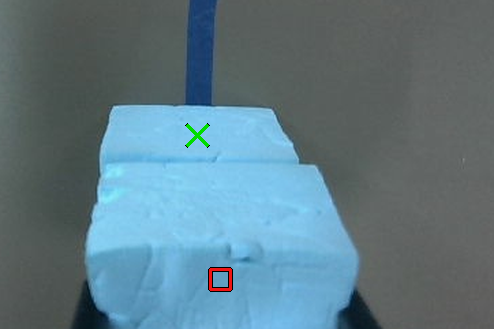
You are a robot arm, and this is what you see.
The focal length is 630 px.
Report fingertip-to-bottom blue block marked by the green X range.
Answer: 2.5 inches
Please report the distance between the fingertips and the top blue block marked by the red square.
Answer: 1.0 inches
